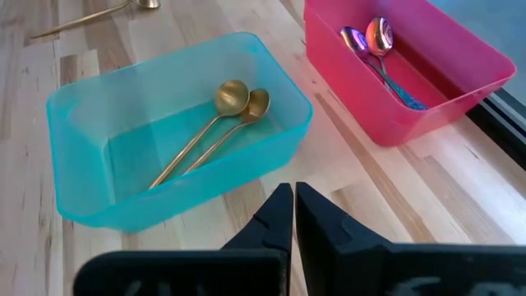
Estimate the green bin at (177, 131)'s real width, not how big it looks in the image. Report lengths in cm.
Answer: Maybe 18.5 cm.
